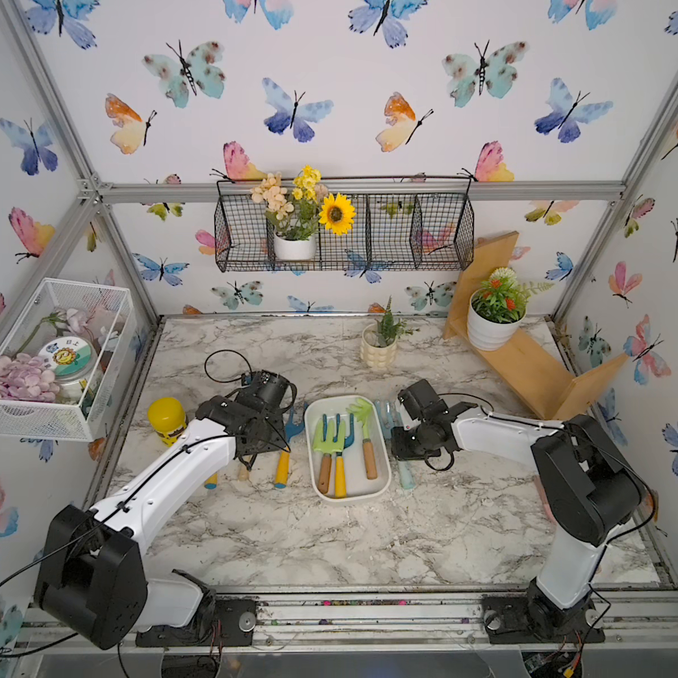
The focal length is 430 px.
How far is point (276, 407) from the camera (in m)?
0.683
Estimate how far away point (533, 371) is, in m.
1.019
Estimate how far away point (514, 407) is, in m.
1.043
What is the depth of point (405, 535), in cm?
85.5
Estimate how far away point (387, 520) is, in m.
0.874
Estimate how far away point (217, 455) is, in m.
0.543
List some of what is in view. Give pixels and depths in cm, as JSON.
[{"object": "white pot red green plant", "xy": [494, 315], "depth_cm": 96.7}, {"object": "small woven pot plant", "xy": [378, 340], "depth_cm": 104.4}, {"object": "wooden stand", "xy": [531, 368], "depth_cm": 103.3}]
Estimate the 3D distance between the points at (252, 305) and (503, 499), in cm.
83.0
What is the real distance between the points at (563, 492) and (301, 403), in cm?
65.3
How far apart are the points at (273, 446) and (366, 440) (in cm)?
27.1
